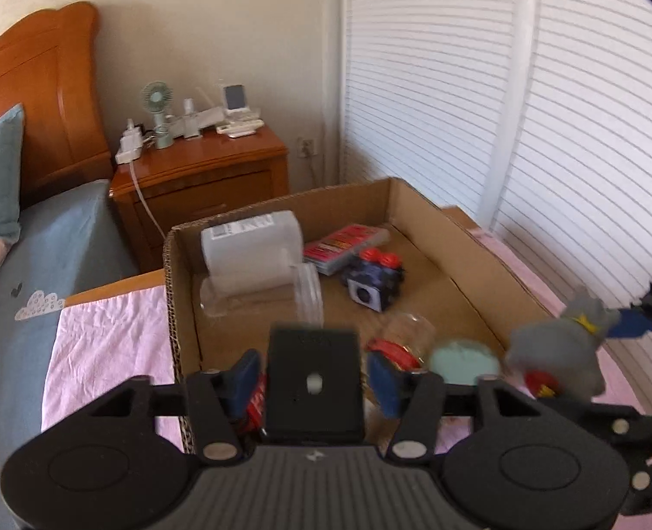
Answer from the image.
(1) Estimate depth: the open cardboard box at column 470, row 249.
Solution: 26.6 cm
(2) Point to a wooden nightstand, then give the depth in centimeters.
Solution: column 202, row 180, 74.7 cm
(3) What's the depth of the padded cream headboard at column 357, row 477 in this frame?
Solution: Padded cream headboard not found
